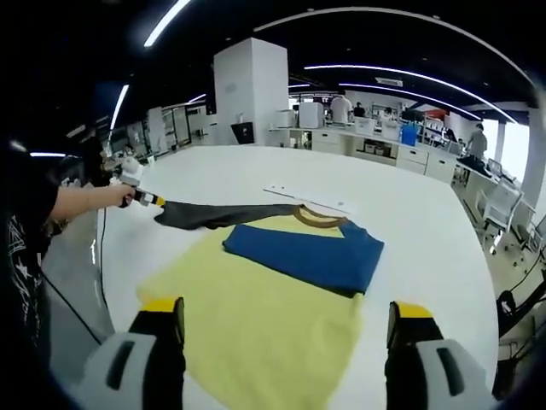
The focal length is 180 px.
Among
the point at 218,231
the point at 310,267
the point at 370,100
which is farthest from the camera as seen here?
the point at 370,100

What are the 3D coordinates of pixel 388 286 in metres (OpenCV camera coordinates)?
(0.182, 0.118, 0.255)

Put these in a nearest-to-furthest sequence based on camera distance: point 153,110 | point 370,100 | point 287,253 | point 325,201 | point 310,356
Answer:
point 310,356, point 287,253, point 325,201, point 153,110, point 370,100

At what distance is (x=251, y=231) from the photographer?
404 millimetres

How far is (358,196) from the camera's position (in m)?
0.533

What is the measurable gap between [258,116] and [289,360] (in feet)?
10.031

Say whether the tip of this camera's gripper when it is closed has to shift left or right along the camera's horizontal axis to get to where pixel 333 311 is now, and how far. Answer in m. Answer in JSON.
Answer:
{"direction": "right", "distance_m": 0.064}

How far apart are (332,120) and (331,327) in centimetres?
473.2

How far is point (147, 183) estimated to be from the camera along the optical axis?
839 mm

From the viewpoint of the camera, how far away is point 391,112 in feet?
14.147

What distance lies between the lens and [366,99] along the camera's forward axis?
16.830 feet

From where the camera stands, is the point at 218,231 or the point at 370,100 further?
the point at 370,100

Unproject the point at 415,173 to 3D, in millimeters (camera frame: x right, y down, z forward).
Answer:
(707, -237, 742)

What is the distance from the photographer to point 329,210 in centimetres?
47.0

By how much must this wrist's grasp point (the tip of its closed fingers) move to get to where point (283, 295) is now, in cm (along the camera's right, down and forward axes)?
(-1.0, 6.6, 13.5)

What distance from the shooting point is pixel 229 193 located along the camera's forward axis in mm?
595

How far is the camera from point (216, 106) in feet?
9.080

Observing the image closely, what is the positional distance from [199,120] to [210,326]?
7.023 meters

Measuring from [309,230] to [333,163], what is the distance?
57.0 cm

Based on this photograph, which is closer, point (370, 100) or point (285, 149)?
point (285, 149)

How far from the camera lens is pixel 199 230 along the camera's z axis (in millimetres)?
423

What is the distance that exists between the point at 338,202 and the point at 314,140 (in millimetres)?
2081

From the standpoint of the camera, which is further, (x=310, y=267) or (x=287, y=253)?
(x=287, y=253)

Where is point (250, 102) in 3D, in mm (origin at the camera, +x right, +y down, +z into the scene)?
(-527, -1869, 2439)

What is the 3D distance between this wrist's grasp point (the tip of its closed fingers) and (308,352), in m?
0.132

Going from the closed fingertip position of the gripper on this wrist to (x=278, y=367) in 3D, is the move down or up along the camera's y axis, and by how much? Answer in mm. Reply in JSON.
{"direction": "down", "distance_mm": 130}

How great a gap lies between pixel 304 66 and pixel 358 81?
7.736ft
